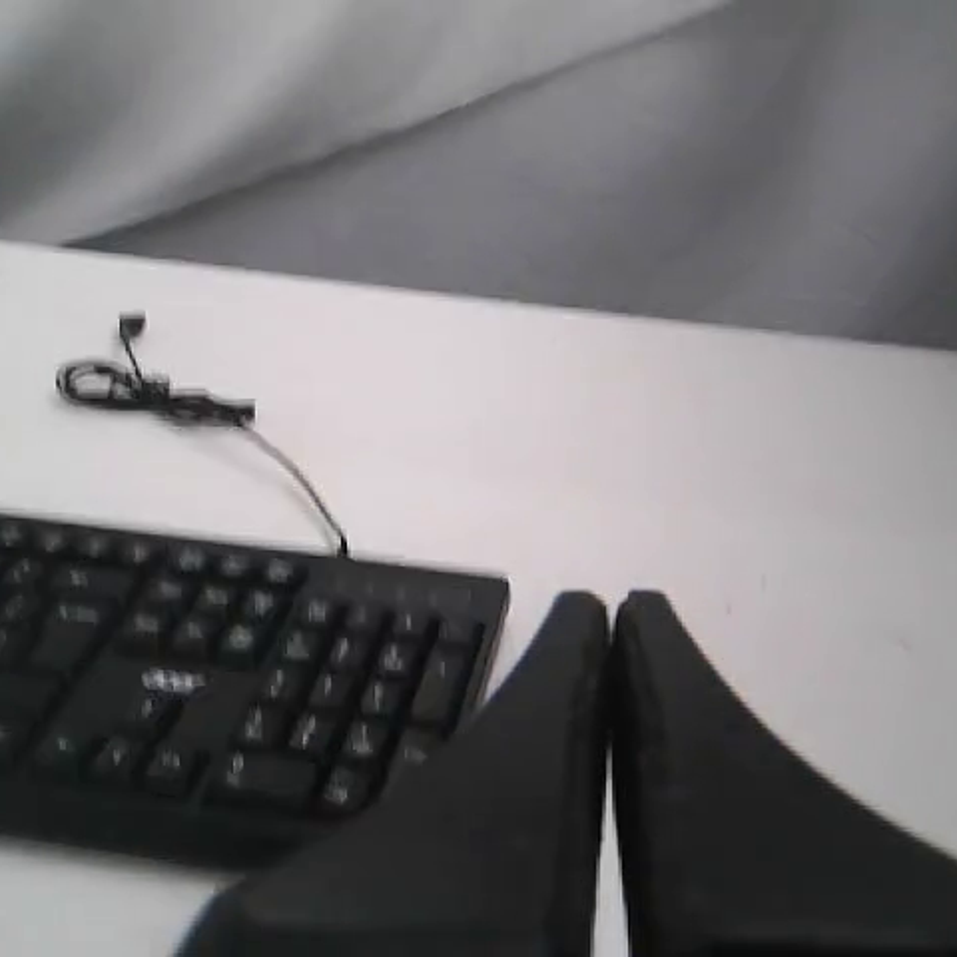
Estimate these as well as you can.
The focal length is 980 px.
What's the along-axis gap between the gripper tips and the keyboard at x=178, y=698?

That'd be 8.3 inches.

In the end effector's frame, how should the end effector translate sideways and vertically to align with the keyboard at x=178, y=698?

In the end effector's frame, pointing the fingers straight at the keyboard at x=178, y=698 calls for a shift of 6.0 inches to the left and 5.7 inches down.

